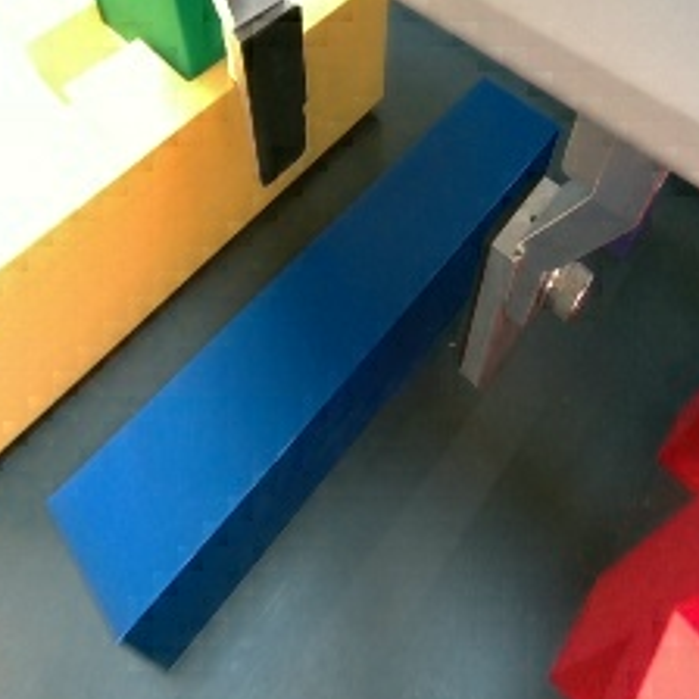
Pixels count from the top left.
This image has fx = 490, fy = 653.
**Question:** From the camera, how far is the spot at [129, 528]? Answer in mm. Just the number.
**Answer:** 123

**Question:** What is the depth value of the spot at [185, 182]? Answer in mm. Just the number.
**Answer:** 178

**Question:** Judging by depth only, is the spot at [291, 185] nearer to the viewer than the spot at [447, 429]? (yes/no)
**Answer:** No.

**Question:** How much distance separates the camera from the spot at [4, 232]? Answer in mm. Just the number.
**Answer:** 145

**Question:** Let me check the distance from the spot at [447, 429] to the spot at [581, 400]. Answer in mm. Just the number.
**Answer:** 52

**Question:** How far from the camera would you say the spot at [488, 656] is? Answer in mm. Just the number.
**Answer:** 146

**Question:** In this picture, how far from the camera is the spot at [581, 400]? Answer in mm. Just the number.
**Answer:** 183

